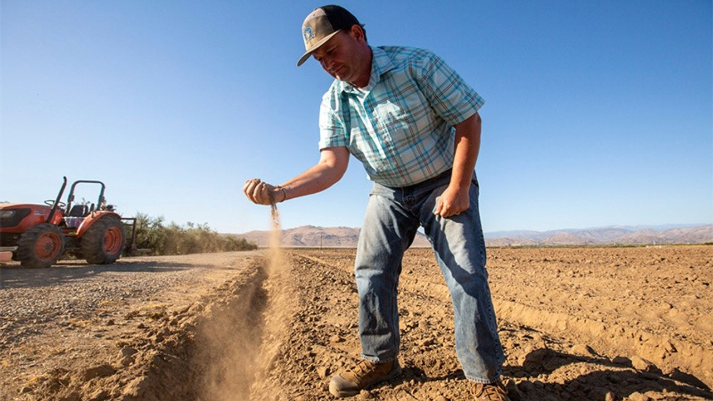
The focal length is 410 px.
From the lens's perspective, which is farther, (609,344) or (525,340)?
(609,344)

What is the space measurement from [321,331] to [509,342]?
5.23ft

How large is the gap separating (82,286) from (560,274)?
27.8ft

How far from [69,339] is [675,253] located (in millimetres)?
16731

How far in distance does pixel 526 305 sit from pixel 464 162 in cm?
405

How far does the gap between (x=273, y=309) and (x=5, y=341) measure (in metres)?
2.84

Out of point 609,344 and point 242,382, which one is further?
point 609,344

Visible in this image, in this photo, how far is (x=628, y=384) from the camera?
7.23ft

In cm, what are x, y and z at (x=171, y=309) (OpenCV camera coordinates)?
(-209, 123, 461)

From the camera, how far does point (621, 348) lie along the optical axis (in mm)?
3717

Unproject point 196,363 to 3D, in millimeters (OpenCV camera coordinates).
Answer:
(-1267, 1294, 3221)

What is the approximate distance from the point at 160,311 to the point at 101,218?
6724 mm

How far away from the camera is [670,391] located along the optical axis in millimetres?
2076

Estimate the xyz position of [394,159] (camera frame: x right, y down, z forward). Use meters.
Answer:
(0.20, -0.22, 2.21)

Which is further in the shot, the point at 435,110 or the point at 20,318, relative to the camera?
the point at 20,318

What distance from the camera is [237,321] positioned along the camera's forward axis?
15.1 ft

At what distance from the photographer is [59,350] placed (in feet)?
9.47

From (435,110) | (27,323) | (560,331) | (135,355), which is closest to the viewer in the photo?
(435,110)

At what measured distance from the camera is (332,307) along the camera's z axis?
15.9 ft

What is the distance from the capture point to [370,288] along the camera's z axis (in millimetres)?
2338

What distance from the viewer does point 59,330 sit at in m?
3.37

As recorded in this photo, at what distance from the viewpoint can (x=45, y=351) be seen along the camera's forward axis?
2.84m

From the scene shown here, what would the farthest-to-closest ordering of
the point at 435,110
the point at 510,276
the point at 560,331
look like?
the point at 510,276
the point at 560,331
the point at 435,110
